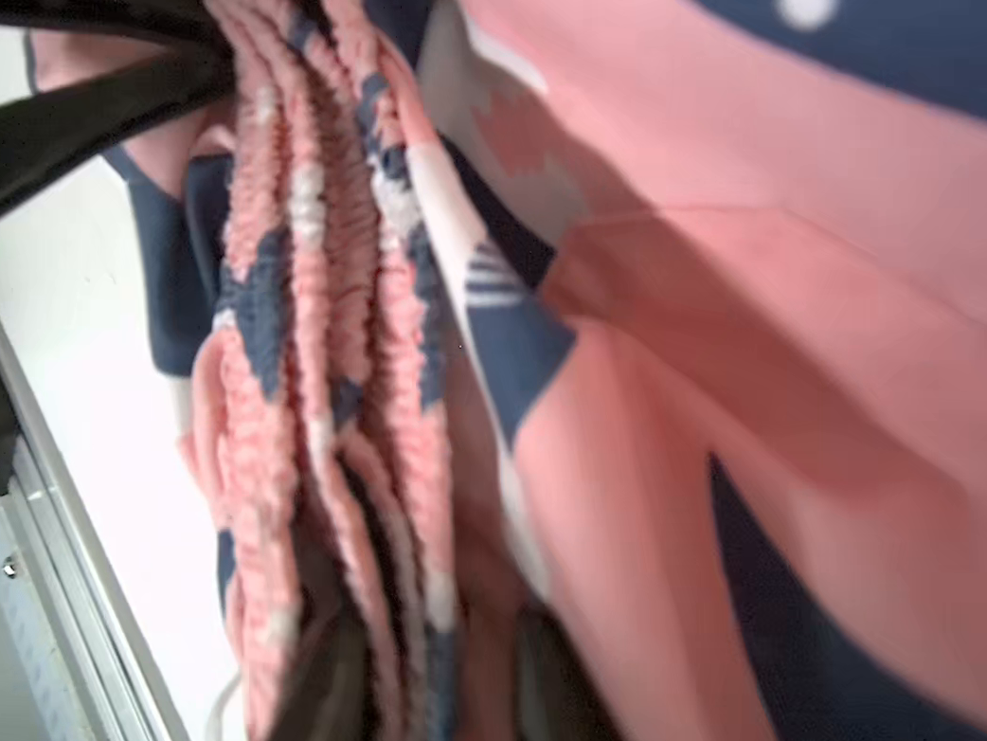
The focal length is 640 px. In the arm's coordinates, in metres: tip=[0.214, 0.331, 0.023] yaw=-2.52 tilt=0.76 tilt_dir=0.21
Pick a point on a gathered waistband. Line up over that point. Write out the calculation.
Gathered waistband: at (322, 236)
Where the gripper would land: (502, 587)
Error right in the image: about -0.013 m
Error up in the image: about 0.057 m
Image right, in the arm's axes = (cos(yaw), sin(yaw)) = (cos(-2.52), sin(-2.52)) = (-0.813, -0.582)
Image up, in the arm's axes = (-sin(yaw), cos(yaw)) = (0.582, -0.813)
Move = error right * image right + error up * image up = -0.013 * (-0.813, -0.582) + 0.057 * (0.582, -0.813) = (0.044, -0.039) m
Goal = tip + move = (0.214, 0.331) + (0.044, -0.039) = (0.258, 0.292) m
Distance to move = sqrt(0.044^2 + (-0.039)^2) = 0.059 m
Lined up before moving (within 0.02 m)? 0.059 >= 0.02, so no
